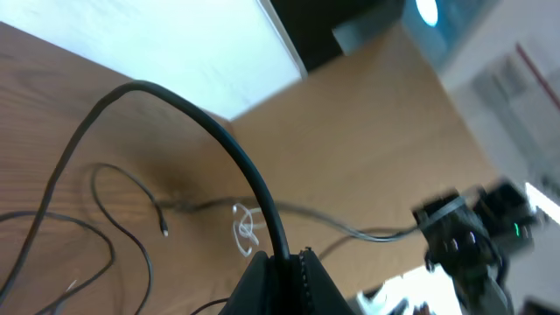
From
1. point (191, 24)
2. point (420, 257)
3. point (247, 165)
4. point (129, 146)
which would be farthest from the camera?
point (420, 257)

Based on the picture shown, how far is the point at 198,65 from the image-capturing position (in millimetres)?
771

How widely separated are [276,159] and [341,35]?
1.712ft

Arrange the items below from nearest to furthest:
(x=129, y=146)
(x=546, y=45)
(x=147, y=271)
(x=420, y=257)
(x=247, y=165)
(x=247, y=165)
(x=147, y=271)
(x=129, y=146)
(x=420, y=257)
(x=546, y=45)

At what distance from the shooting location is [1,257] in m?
0.306

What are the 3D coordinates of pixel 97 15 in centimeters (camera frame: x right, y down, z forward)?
(-33.2, -25.7, 50.4)

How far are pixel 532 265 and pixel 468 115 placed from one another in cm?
155.3

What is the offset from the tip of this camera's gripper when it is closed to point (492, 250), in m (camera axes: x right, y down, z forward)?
(0.262, 0.081, 0.255)

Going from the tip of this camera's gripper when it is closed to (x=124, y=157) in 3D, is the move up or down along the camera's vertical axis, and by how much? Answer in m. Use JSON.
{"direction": "up", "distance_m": 0.034}

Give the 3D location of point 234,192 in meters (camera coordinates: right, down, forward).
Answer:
(-0.156, 0.109, 0.919)

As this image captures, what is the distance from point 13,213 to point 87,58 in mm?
379

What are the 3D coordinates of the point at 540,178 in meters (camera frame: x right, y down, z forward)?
(2.397, 0.184, 2.614)

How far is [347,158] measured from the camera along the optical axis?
1.040 m

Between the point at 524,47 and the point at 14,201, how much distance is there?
3141mm

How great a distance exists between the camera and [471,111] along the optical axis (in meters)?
2.900

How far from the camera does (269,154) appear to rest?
1140 mm

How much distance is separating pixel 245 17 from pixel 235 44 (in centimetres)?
9.0

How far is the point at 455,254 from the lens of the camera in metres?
0.354

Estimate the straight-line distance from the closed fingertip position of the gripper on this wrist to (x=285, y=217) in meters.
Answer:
1.031

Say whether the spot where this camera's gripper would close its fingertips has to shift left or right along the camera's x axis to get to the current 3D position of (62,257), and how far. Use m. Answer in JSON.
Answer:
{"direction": "left", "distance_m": 0.281}

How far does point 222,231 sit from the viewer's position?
738 millimetres

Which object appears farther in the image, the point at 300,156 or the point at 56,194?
the point at 300,156

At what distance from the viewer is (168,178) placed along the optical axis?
25.21 inches

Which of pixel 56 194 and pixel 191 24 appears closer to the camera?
pixel 56 194

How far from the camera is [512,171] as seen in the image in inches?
108.70

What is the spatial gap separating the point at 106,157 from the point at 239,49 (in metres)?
0.461
